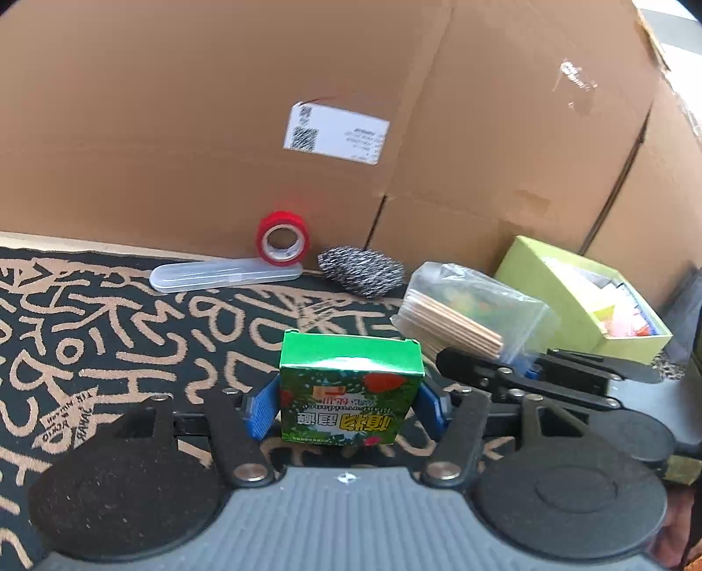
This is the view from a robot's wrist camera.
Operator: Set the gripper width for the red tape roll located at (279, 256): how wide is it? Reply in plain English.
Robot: Just about 45 mm.
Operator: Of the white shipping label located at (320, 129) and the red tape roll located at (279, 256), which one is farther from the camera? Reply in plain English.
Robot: The red tape roll, by depth.
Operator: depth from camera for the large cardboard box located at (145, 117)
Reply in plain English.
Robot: Estimated at 196 mm.
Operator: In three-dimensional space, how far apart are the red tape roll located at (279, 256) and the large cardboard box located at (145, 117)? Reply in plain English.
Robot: I get 172 mm.
